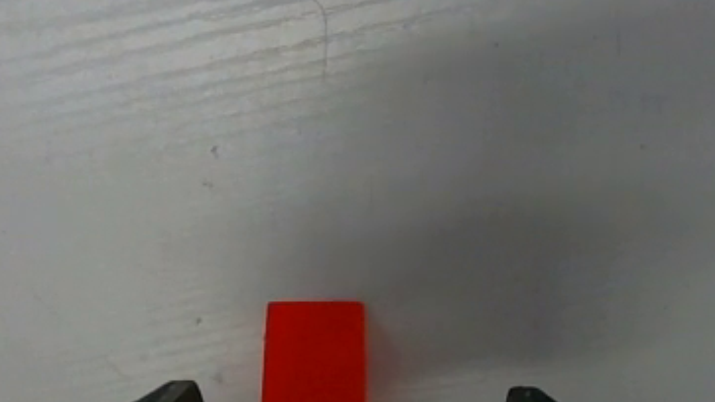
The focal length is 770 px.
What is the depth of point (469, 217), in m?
0.189
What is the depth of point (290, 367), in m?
0.185
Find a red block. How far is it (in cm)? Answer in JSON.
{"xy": [316, 339], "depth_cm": 18.8}
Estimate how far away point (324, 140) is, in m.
0.184
